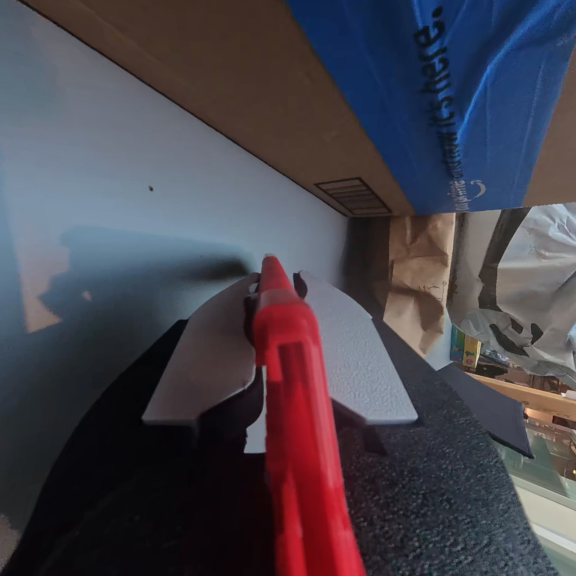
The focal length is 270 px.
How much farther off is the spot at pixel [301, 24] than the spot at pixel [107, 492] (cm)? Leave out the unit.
4

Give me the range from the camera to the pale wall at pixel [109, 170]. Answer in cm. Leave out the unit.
11

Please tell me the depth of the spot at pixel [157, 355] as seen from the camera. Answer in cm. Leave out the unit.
8

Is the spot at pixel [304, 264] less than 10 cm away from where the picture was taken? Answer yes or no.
No

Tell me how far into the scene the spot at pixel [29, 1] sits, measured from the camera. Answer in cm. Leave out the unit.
9

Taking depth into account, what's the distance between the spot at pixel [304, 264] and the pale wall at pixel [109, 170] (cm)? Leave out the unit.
15

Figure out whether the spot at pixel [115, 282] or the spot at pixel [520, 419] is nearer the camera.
spot at pixel [115, 282]

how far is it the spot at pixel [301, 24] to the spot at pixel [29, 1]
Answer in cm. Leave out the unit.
9

